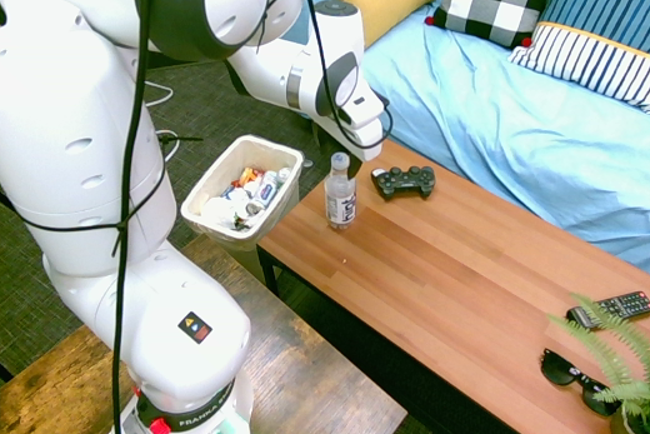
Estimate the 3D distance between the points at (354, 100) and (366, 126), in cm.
4.8
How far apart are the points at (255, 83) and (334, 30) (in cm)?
13.6
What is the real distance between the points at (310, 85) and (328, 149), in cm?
32.8
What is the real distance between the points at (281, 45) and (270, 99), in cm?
7.9
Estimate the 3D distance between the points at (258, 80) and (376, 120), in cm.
21.6
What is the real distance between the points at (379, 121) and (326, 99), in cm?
15.8
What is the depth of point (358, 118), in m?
0.773
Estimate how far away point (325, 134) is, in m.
0.949
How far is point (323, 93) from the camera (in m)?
0.668
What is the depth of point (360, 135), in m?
0.792
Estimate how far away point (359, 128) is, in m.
0.791
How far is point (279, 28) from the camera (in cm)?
48.8
